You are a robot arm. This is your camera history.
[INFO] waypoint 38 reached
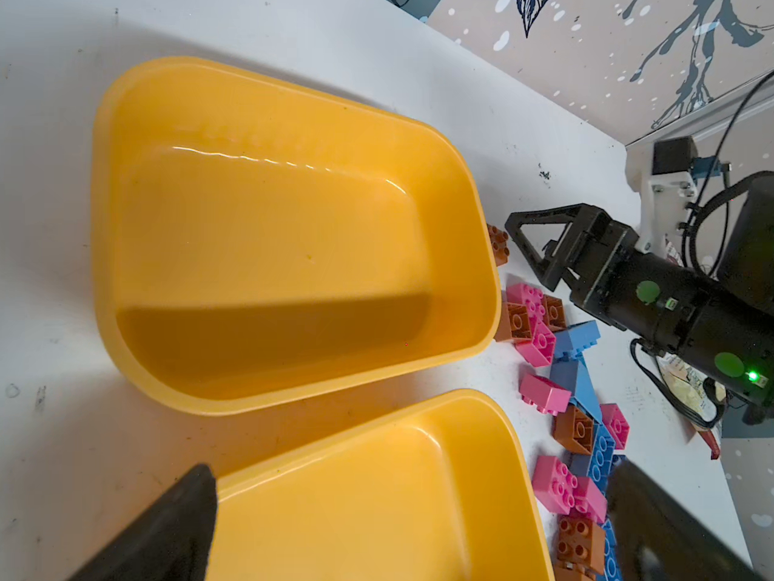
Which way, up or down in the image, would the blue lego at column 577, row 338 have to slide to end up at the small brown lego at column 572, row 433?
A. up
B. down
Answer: B
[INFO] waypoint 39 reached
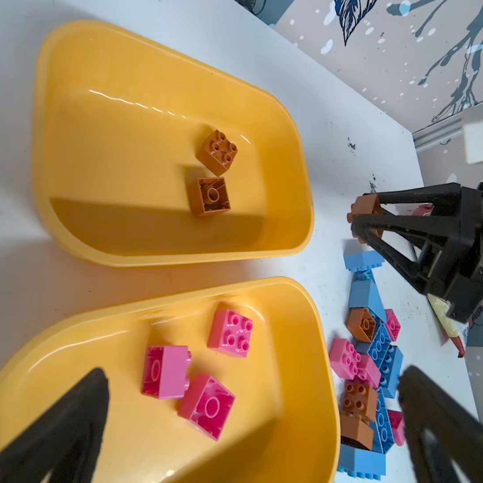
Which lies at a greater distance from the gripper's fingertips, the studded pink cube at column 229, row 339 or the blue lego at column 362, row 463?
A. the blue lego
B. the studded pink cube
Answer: A
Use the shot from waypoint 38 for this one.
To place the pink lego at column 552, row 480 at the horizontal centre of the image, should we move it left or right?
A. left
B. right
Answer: A
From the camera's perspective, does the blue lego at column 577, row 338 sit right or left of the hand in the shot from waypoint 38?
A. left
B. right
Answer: B
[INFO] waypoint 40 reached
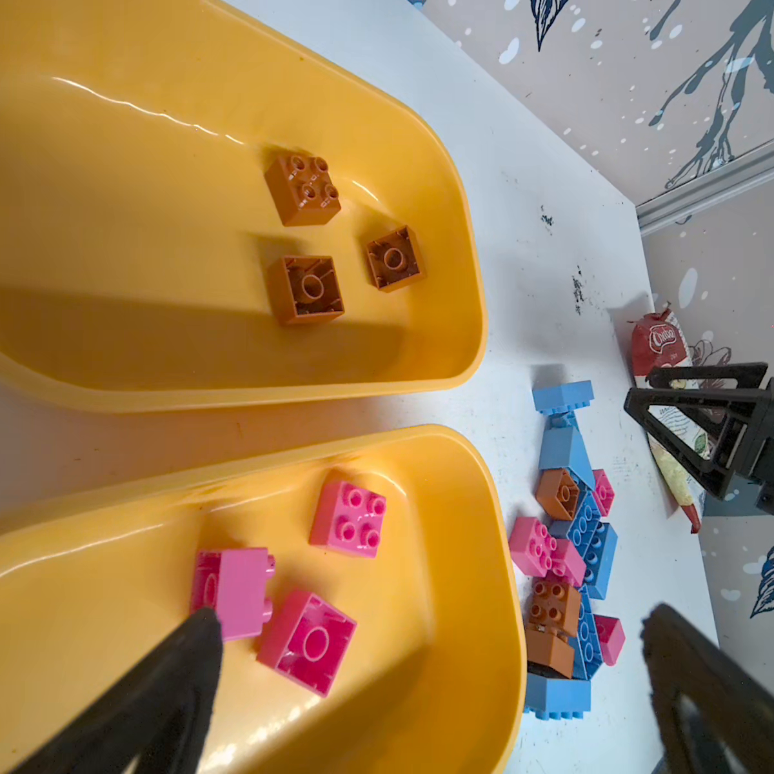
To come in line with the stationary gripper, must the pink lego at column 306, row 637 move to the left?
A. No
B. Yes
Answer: A
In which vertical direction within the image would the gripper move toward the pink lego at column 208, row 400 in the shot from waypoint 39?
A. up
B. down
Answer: B
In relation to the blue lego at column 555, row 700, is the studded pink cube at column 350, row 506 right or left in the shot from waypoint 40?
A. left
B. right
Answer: A
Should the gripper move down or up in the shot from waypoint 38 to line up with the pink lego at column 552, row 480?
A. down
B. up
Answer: A
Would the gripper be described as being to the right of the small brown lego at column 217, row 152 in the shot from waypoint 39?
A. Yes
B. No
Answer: A
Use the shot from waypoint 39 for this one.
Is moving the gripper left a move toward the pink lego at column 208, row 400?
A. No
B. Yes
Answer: B
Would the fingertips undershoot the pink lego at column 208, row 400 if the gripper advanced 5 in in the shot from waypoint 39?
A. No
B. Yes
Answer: A
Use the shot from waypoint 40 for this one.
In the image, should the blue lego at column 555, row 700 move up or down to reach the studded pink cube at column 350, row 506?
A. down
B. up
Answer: B
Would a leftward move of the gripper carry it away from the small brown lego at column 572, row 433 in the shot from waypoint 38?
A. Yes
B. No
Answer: A
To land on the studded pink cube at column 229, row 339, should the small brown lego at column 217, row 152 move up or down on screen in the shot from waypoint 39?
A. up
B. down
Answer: B
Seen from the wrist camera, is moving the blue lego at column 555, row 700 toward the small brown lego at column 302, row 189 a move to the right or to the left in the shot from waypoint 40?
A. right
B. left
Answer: B
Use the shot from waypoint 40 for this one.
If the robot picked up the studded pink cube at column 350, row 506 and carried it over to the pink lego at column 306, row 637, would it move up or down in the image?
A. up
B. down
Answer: B
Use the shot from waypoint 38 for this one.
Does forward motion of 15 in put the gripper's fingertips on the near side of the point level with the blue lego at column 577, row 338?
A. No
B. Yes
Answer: A
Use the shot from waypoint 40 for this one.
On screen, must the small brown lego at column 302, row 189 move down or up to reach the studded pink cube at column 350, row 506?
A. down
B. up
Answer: A
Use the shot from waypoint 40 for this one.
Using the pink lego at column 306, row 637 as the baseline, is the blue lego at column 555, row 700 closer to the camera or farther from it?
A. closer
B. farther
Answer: B
